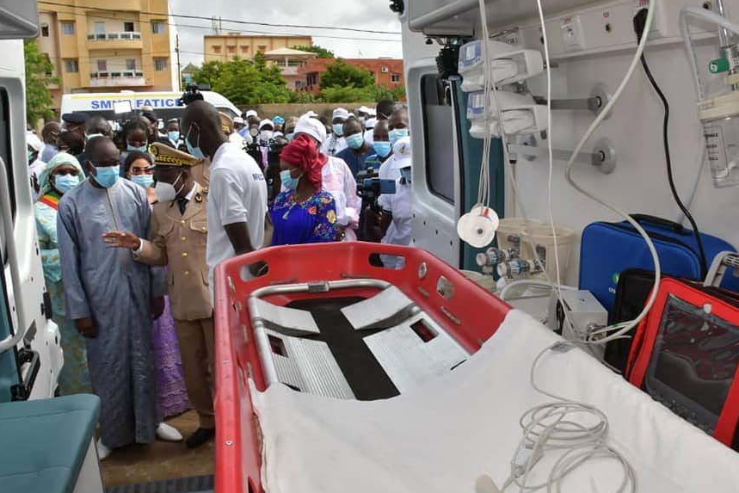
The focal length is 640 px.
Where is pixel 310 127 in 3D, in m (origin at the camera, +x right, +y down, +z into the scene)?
(-0.47, -0.93, 5.05)

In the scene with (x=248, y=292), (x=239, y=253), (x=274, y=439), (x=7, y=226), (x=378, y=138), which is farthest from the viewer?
(x=378, y=138)

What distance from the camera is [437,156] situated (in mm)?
4185

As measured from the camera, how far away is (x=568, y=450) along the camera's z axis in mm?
1208

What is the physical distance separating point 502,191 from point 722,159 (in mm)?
1398

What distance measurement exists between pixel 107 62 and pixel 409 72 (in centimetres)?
3902

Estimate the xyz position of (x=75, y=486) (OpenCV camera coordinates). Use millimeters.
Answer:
(-927, 756, 1988)

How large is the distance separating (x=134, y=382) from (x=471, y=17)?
2475 millimetres

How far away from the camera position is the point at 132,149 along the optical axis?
19.0ft

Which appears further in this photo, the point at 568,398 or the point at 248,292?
the point at 248,292

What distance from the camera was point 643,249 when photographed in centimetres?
170

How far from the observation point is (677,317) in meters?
1.38

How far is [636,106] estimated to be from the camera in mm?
1923

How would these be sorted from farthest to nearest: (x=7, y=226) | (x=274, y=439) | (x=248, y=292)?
(x=248, y=292), (x=7, y=226), (x=274, y=439)

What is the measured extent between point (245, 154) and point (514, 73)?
66.0 inches

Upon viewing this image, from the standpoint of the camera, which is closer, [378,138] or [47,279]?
[47,279]

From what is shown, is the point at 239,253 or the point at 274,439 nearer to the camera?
the point at 274,439

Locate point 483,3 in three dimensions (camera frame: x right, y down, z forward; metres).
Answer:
(0.30, -0.65, 1.73)

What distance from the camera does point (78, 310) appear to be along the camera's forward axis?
10.4ft

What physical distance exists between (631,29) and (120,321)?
270 centimetres

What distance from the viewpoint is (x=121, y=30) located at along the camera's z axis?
38297 mm

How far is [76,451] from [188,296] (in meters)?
1.34

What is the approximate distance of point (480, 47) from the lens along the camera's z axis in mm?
2124
